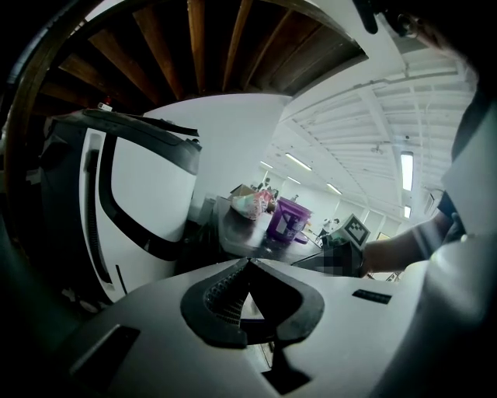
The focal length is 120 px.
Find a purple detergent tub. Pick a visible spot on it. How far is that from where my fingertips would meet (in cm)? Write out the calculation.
Where the fingertips would meet: pixel (255, 254), depth: about 11.0 cm
Purple detergent tub: pixel (287, 221), depth: about 46.5 cm
Forward = object depth - fingertip depth = 46.5 - 11.0 = 35.5 cm
Right of the fingertips: about 15.9 cm
Down from the fingertips: about 3.6 cm
Straight-line distance = sqrt(forward^2 + right^2 + down^2) = sqrt(35.5^2 + 15.9^2 + 3.6^2) = 39.1 cm
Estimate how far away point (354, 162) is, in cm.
229.4
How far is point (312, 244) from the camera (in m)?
0.596
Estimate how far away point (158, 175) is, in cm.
29.0
